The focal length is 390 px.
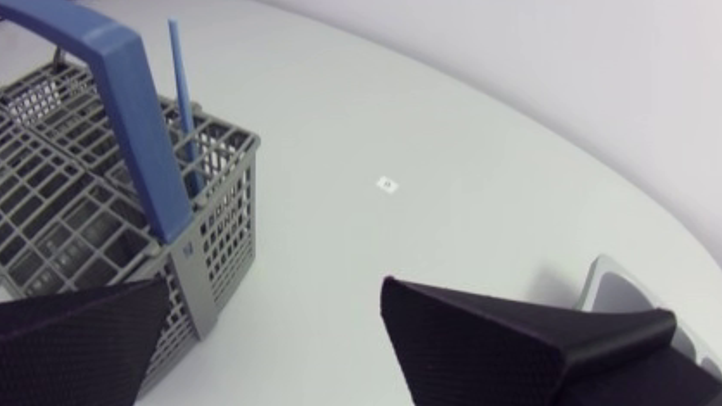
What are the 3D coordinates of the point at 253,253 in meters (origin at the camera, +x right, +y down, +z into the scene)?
(-0.077, 0.037, 0.276)

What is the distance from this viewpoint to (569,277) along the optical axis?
339 millimetres

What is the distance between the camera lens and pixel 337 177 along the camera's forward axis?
371mm

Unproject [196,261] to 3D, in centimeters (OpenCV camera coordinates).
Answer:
(-8.0, 3.0, 18.0)

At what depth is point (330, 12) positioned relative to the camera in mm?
610

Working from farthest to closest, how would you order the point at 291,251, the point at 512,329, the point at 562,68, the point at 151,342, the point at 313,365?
the point at 562,68 > the point at 291,251 > the point at 313,365 > the point at 151,342 > the point at 512,329

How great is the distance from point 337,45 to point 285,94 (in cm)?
16.5

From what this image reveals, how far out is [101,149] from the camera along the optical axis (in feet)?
0.604

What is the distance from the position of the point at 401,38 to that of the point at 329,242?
0.395 m

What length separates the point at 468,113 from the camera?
49.1 centimetres

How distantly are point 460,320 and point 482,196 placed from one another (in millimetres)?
334

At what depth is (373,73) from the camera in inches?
20.32

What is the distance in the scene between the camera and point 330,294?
0.288 metres

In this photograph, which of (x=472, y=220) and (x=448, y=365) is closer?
(x=448, y=365)

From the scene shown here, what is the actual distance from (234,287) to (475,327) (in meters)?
0.230

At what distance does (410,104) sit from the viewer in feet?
1.569

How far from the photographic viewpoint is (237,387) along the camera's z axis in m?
0.226

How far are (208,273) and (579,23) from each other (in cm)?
50.6

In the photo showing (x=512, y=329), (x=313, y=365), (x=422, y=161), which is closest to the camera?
(x=512, y=329)

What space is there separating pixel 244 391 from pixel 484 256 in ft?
0.742

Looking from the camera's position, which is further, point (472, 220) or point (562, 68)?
point (562, 68)

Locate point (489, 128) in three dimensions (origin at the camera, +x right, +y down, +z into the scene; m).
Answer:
(0.166, -0.091, 0.475)

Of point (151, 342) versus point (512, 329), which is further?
point (151, 342)
